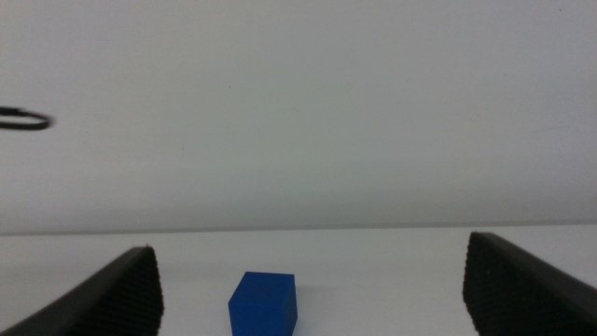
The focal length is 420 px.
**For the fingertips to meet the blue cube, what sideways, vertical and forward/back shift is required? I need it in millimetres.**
37 to the left, 168 down and 208 forward

